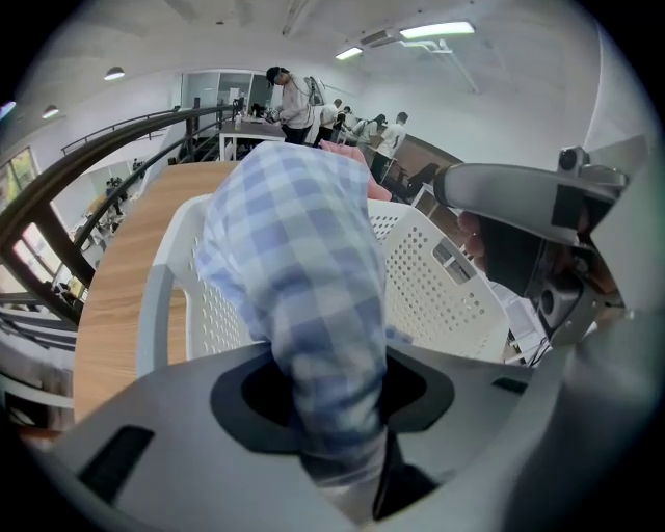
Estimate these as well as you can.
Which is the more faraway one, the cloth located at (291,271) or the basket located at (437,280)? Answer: the basket
